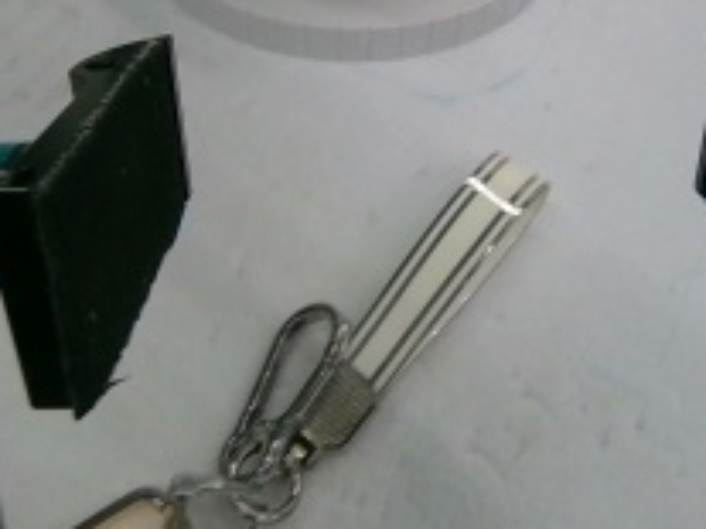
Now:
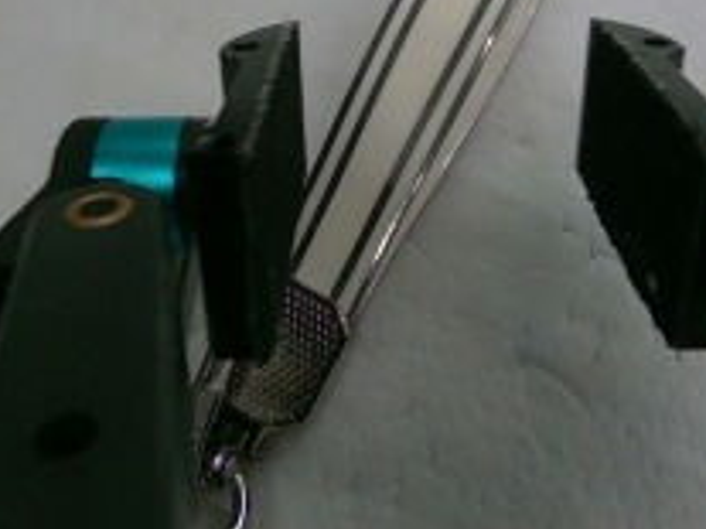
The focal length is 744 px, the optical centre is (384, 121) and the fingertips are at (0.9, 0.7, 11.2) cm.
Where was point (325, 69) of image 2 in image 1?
[388, 246]
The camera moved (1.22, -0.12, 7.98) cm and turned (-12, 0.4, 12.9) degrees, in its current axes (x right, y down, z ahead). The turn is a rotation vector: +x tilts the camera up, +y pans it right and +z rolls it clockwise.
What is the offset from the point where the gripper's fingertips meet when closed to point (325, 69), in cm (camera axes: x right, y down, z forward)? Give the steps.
Same point in image 1: (388, 246)
Lens distortion: small
Corrected for the turn = (388, 246) rotated by (12, -0.4, -12.9) degrees = (393, 87)
Shift in x = 393 - 325 = 68 px
Pixels from centre = 393 - 384 = 9 px
Depth = (focal length · move right - pixels from centre · move ahead) / shift = (744 · 1.22 - 9 · 7.98) / 68 = (907.68 - 71.82) / 68 = 835.86 / 68 = 12.3 cm
Right of the camera = (x - centre x) · depth / focal length = (325 - 384) · 12.3 / 744 = -1.0 cm
Down from the camera = (y - centre y) · depth / focal length = (69 - 121) · 12.3 / 744 = -0.9 cm
From the fingertips = (right, down, depth) - fingertips = (-1.0, -0.9, 12.3) - (0.9, 0.7, 11.2) = (-1.9, -1.6, 1.1) cm
Between the fingers? maybe
